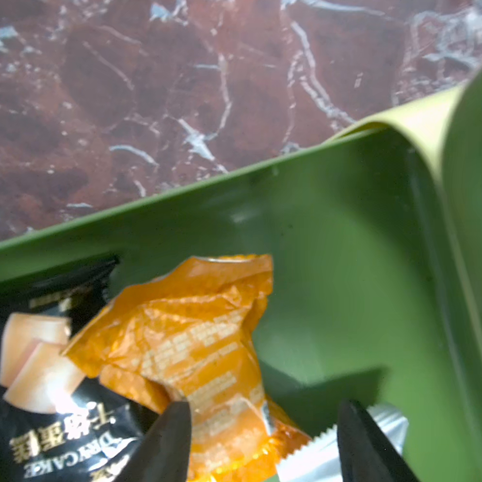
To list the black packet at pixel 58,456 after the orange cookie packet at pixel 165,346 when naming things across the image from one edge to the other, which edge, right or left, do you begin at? right
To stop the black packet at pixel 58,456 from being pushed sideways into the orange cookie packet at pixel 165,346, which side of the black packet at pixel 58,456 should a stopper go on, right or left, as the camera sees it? right
